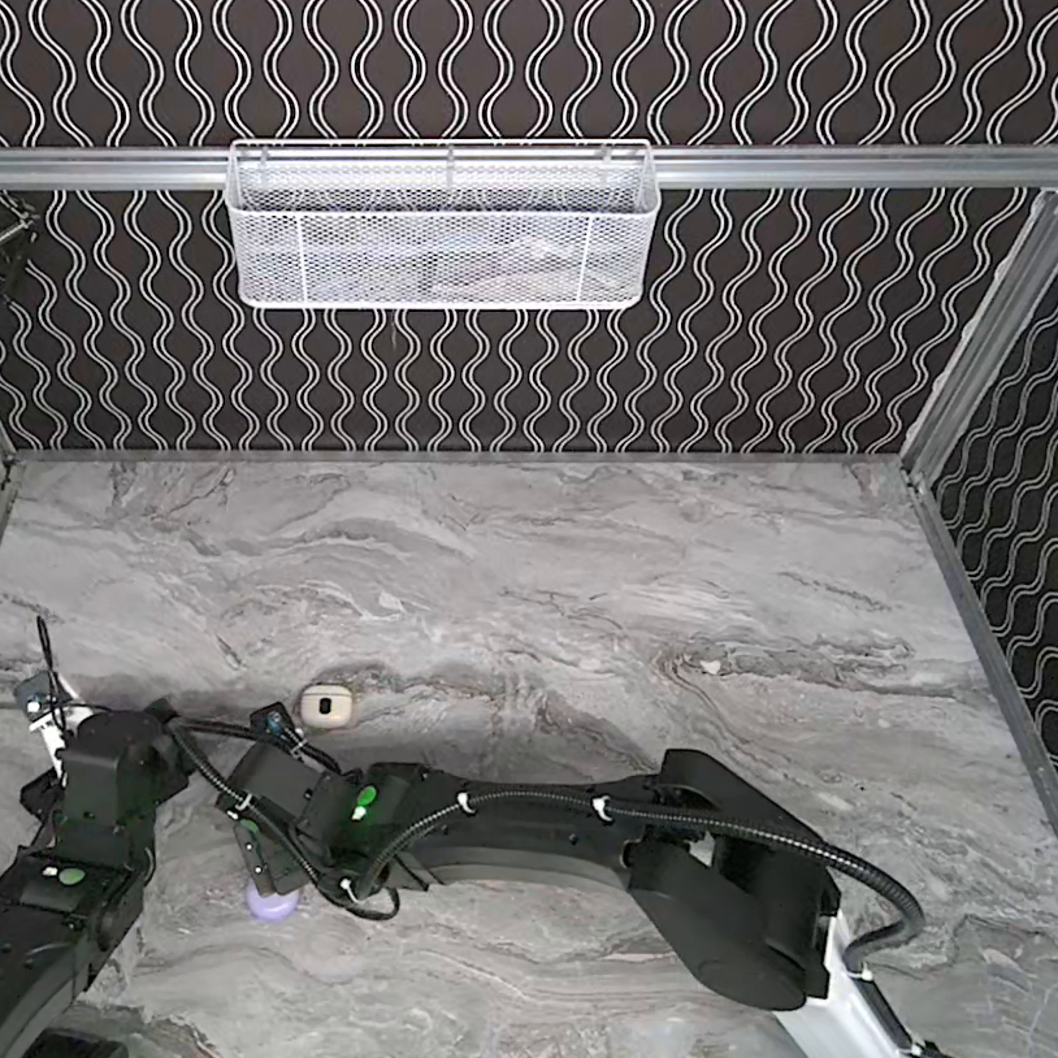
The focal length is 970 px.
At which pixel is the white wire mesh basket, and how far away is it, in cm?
(521, 235), 96.7 cm
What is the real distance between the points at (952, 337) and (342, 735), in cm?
82.9
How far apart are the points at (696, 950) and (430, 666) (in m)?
0.555
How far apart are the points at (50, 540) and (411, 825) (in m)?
0.688
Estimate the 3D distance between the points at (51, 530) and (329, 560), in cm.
33.6
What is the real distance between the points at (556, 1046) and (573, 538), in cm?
55.9
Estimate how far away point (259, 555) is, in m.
1.133
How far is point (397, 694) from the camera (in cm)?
101.5
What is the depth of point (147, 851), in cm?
69.2
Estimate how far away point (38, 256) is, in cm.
104.8
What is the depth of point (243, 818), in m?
0.696
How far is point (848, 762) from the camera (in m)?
0.976
